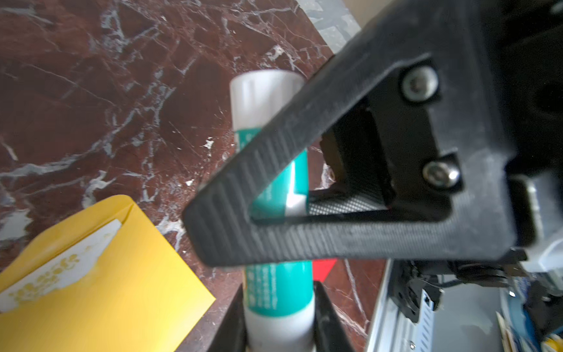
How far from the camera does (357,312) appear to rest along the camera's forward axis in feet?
0.976

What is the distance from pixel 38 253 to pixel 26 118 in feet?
0.349

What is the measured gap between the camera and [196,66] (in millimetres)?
277

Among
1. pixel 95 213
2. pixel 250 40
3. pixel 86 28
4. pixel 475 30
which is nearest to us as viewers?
pixel 475 30

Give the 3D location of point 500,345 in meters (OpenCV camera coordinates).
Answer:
(0.489, 0.353, 0.495)

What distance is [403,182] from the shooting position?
2.52 inches

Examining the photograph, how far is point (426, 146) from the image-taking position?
0.054m

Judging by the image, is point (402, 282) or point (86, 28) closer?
point (86, 28)

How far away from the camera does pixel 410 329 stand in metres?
0.345

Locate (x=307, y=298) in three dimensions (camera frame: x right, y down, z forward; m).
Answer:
(0.008, 0.035, 0.067)

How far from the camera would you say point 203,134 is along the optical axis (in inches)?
9.96

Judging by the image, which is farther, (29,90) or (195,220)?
(29,90)

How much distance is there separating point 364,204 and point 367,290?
282mm

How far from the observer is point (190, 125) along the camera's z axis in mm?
247

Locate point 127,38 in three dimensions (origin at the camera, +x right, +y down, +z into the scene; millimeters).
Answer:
(-170, -142, 237)

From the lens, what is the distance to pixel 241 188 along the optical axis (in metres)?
0.052

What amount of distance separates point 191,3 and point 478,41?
1.226 ft

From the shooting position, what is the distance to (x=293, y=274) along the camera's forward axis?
6.3 centimetres

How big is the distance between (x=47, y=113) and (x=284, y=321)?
0.793 feet

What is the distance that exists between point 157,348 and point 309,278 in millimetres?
175

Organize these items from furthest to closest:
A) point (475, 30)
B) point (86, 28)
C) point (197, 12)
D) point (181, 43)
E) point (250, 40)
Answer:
point (250, 40) → point (197, 12) → point (181, 43) → point (86, 28) → point (475, 30)

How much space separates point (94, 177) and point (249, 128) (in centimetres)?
19.1

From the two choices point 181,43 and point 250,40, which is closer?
point 181,43
